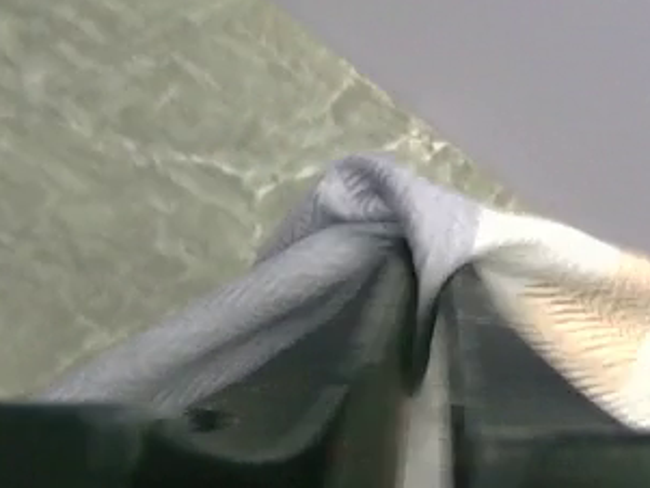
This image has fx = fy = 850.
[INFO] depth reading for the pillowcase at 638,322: 168 mm
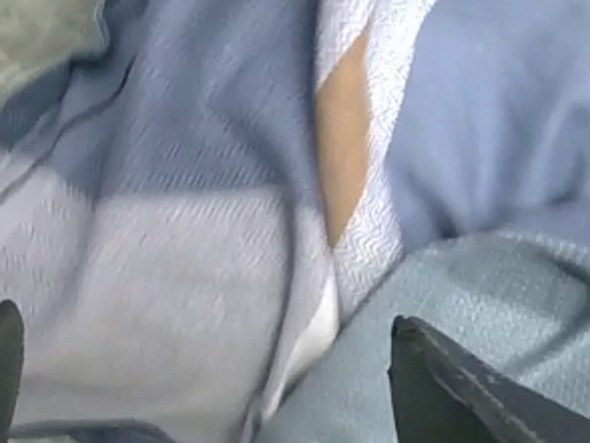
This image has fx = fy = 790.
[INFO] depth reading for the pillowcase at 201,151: 225 mm
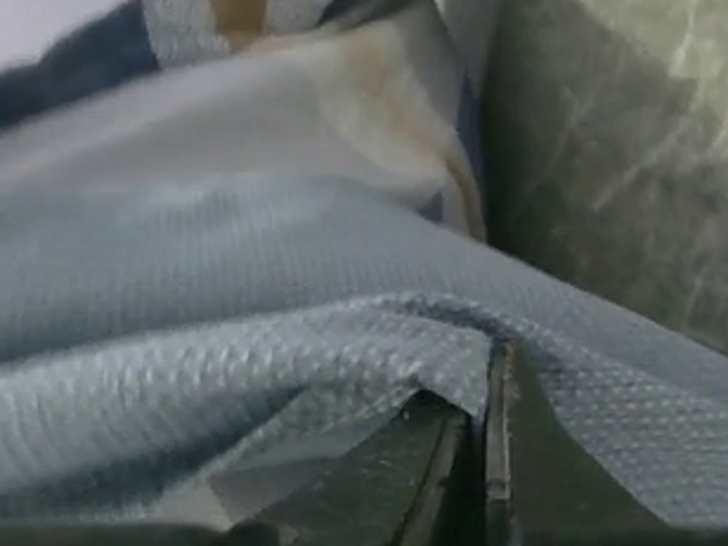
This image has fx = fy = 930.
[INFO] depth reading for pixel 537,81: 446 mm
